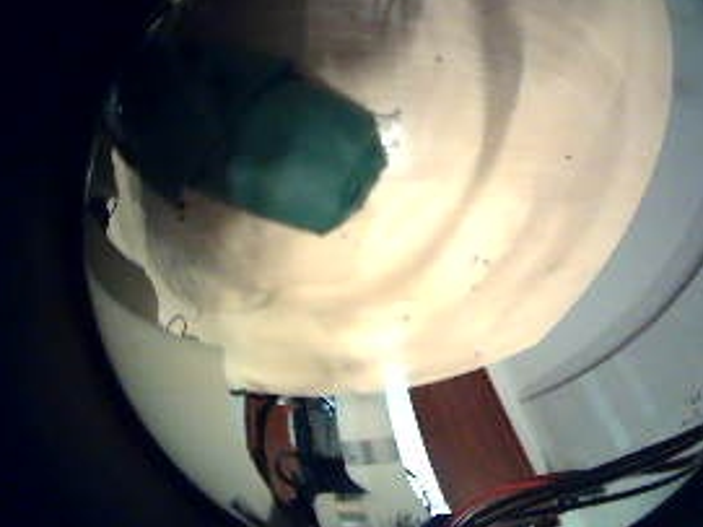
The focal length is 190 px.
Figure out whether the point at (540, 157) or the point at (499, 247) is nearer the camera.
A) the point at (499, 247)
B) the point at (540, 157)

B) the point at (540, 157)

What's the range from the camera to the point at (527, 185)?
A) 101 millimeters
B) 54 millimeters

B) 54 millimeters

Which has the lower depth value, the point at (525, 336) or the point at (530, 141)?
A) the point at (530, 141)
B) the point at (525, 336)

A) the point at (530, 141)

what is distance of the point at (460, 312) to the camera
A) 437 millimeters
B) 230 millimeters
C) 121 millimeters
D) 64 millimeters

C) 121 millimeters

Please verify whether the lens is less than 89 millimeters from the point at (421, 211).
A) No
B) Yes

B) Yes

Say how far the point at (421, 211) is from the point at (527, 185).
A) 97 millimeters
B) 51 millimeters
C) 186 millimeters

B) 51 millimeters

